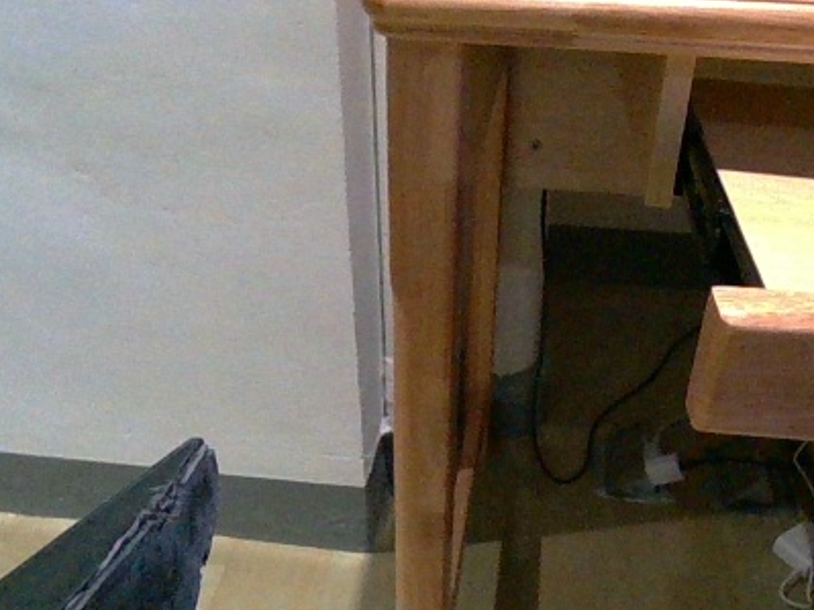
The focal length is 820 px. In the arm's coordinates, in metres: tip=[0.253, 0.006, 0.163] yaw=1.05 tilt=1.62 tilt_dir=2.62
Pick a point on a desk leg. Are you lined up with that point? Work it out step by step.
Desk leg: pixel (447, 94)
Where the gripper would land if lowered vertically: below the picture
Offset right in the picture ≈ -0.016 m
Offset up in the picture ≈ 0.326 m
Picture right, in the arm's axes = (cos(yaw), sin(yaw)) = (cos(1.05), sin(1.05)) = (0.498, 0.867)
Picture up, in the arm's axes = (-sin(yaw), cos(yaw)) = (-0.867, 0.498)
Move = offset right × picture right + offset up × picture up = -0.016 × (0.498, 0.867) + 0.326 × (-0.867, 0.498) = (-0.291, 0.148) m
Target = tip + move = (0.253, 0.006) + (-0.291, 0.148) = (-0.038, 0.154) m
Distance to move = √((-0.291)² + 0.148²) = 0.326 m
Lined up (within 0.02 m)? 0.326 ≥ 0.02, so no
